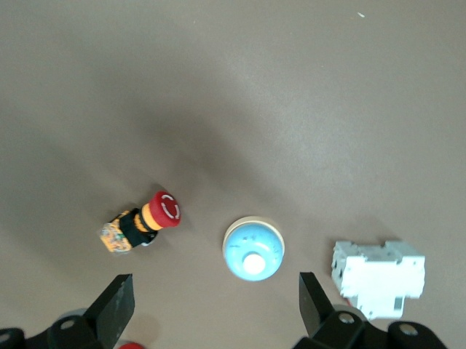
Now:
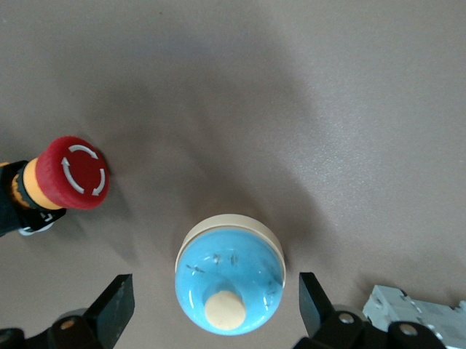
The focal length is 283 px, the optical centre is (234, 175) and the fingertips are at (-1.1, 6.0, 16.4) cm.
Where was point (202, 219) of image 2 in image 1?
[233, 222]
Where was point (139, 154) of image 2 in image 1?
[193, 193]
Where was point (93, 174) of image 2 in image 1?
[173, 208]
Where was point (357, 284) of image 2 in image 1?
[325, 243]
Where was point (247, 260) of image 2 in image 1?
[261, 237]
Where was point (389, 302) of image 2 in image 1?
[344, 251]
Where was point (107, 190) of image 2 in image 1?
[180, 215]
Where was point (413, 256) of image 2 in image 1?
[352, 220]
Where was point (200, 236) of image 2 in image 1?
[235, 230]
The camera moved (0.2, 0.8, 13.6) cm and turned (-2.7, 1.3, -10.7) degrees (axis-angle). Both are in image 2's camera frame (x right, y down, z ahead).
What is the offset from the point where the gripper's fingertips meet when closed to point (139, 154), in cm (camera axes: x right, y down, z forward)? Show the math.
In image 1: (193, 193)
Lens distortion: small
With the camera's turn undone = (193, 193) rotated by (2.7, -1.3, 10.7) degrees = (185, 171)
Disparity in x = 185 - 139 = 46 px
Pixels from centre = 185 - 234 = -49 px
Depth = (focal length * move right - pixels from centre * move ahead) / disparity = (283 * 0.2 - (-49) * 13.6) / 46 = (56.6 - (-666.4)) / 46 = 723 / 46 = 15.7 cm
Right of the camera = (x - centre x) * depth / focal length = (139 - 234) * 15.7 / 283 = -5.3 cm
Down from the camera = (y - centre y) * depth / focal length = (154 - 175) * 15.7 / 283 = -1.2 cm
From the fingertips = (right, down, depth) - fingertips = (-5.3, -1.2, 15.7) - (-1.1, 6.0, 16.4) = (-4.2, -7.2, -0.7) cm
Between the fingers? no
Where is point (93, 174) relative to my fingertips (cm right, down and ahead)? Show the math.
In image 1: (173, 208)
Lens distortion: small
With the camera's turn undone = (173, 208) rotated by (2.7, -1.3, 10.7) degrees = (163, 182)
Disparity in x = 163 - 93 = 70 px
Pixels from centre = 163 - 234 = -71 px
Depth = (focal length * move right - pixels from centre * move ahead) / disparity = (283 * 0.2 - (-71) * 13.6) / 70 = (56.6 - (-965.6)) / 70 = 1022.2 / 70 = 14.6 cm
Right of the camera = (x - centre x) * depth / focal length = (93 - 234) * 14.6 / 283 = -7.3 cm
Down from the camera = (y - centre y) * depth / focal length = (174 - 175) * 14.6 / 283 = -0.1 cm
From the fingertips = (right, down, depth) - fingertips = (-7.3, -0.1, 14.6) - (-1.1, 6.0, 16.4) = (-6.2, -6.1, -1.8) cm
Between the fingers? no
